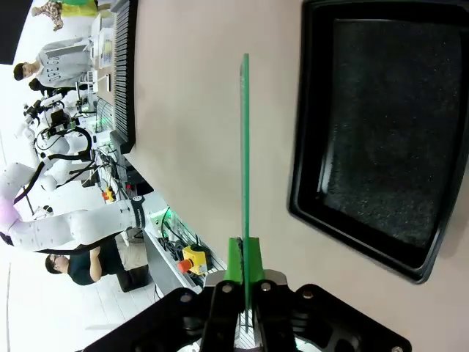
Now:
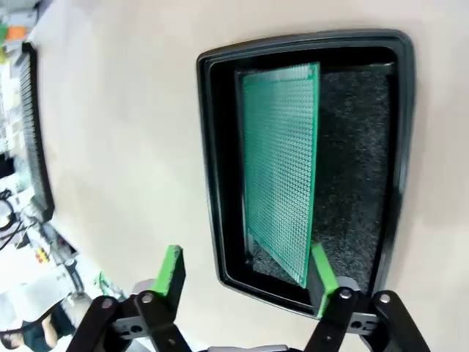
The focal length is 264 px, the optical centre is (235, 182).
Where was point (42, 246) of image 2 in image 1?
[110, 186]
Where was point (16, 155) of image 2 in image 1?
[100, 98]
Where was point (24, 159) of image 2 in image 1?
[108, 101]
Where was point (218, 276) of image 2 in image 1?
[288, 205]
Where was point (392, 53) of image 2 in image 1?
[467, 14]
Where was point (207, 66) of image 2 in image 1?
[311, 7]
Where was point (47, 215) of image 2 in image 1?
[125, 149]
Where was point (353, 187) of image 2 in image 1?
[429, 129]
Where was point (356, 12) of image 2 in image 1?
out of view
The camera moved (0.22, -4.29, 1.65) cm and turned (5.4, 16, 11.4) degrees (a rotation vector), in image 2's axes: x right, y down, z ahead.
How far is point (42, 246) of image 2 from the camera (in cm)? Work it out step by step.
Same point in image 1: (110, 186)
Lens distortion: too large to triangulate
Depth ≈ 170.9 cm
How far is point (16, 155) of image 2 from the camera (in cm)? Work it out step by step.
Same point in image 1: (100, 98)
Lens distortion: too large to triangulate
Depth ≈ 178.4 cm
